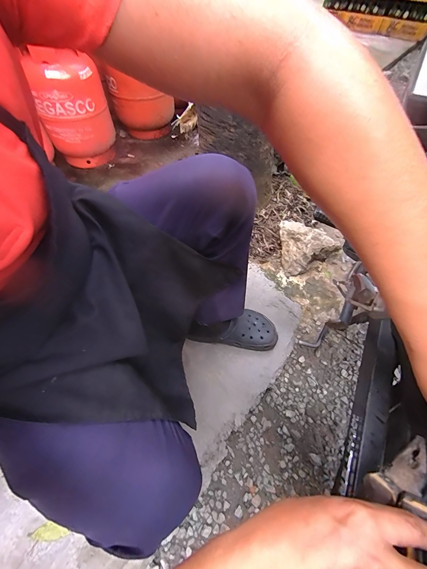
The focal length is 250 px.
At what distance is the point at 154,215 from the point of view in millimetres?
392

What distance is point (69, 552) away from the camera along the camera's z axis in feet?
1.629

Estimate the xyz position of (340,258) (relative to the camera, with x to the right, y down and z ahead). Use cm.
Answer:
(48.4, -9.7, 96.0)

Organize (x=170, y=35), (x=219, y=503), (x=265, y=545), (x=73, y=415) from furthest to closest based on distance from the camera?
1. (x=219, y=503)
2. (x=73, y=415)
3. (x=265, y=545)
4. (x=170, y=35)

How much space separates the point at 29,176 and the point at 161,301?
0.309 metres

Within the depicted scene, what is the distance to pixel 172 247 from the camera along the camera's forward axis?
41.8cm

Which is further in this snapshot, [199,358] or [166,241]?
[199,358]

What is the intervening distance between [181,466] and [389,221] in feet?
1.274

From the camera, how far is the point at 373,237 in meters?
0.176

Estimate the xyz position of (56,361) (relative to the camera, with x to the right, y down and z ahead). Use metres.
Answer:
(-0.215, 0.106, 0.346)

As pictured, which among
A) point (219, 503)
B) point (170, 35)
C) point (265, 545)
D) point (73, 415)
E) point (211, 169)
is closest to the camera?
point (170, 35)

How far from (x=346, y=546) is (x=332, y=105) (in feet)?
0.936

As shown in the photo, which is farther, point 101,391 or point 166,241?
point 166,241

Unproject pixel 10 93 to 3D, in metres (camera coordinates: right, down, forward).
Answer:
(-0.146, -0.138, 0.181)

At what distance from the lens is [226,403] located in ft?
2.127

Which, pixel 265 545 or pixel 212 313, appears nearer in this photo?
pixel 265 545

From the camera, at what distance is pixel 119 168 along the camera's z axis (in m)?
1.241

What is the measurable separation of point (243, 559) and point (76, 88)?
134.6 centimetres

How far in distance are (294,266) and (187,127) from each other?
2.482 ft

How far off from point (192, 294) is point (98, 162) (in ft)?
3.374

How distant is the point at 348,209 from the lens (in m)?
0.179

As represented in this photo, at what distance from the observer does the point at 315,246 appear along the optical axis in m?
0.869

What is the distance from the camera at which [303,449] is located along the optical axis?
61.8 cm
